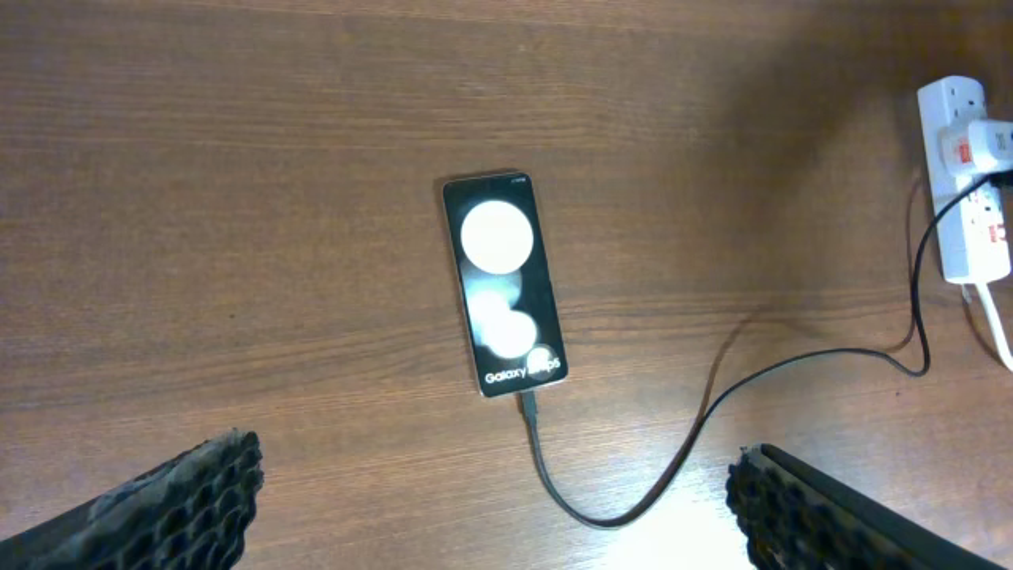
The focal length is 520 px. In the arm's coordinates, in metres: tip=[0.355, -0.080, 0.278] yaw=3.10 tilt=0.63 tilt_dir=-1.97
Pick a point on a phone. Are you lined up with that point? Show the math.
Phone: at (515, 331)
Going straight down, the gripper lands at: (407, 382)
Error right in the image ≈ 0.080 m
Error up in the image ≈ 0.038 m
Image right, in the arm's axes = (cos(yaw), sin(yaw)) = (cos(3.10), sin(3.10)) = (-0.999, 0.042)
Image up, in the arm's axes = (-sin(yaw), cos(yaw)) = (-0.042, -0.999)
Move = error right * image right + error up * image up = 0.080 * (-0.999, 0.042) + 0.038 * (-0.042, -0.999) = (-0.082, -0.035) m
Goal = tip + move = (0.355, -0.080) + (-0.082, -0.035) = (0.273, -0.115) m
Length of the move = sqrt((-0.082)^2 + (-0.035)^2) = 0.089 m
Lined up (within 0.02 m)? 0.089 >= 0.02, so no
